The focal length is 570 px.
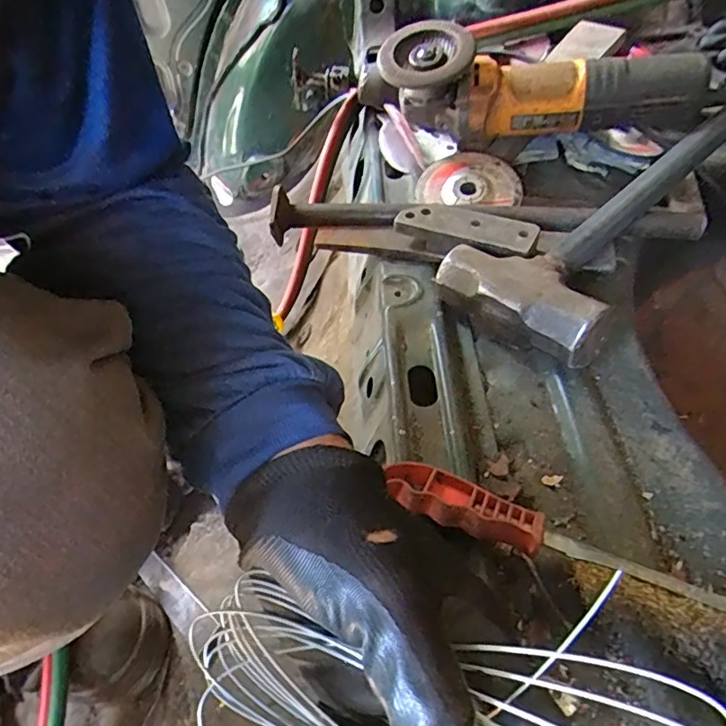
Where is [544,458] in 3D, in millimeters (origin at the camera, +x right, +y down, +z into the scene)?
(117, 62, 369)

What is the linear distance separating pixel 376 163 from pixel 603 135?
228mm

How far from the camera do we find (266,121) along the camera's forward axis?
921 millimetres

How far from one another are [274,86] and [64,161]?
69.6 centimetres

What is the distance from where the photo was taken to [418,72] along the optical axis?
20.74 inches

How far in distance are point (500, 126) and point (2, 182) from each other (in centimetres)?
44.2

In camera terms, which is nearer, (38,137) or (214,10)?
(38,137)

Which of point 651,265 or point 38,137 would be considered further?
point 651,265

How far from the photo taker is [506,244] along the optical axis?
1.482ft

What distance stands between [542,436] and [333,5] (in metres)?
0.724

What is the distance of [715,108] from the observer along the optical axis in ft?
1.724

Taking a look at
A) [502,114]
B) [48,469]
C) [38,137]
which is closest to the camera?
[48,469]

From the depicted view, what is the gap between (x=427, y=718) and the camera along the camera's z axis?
164 millimetres

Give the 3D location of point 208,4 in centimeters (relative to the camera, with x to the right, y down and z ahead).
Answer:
(-24.9, -57.4, 92.2)

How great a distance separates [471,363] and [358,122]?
440 millimetres

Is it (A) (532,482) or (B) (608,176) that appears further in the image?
(B) (608,176)

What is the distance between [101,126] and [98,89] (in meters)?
0.016

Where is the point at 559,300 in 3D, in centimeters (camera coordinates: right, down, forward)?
(13.2, -4.2, 39.1)

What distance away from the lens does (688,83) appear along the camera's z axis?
1.580ft

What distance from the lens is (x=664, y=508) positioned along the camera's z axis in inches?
13.43

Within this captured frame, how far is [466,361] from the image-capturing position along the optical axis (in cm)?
44.1

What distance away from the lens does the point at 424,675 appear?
6.58 inches

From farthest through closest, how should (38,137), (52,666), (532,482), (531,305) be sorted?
1. (52,666)
2. (531,305)
3. (532,482)
4. (38,137)
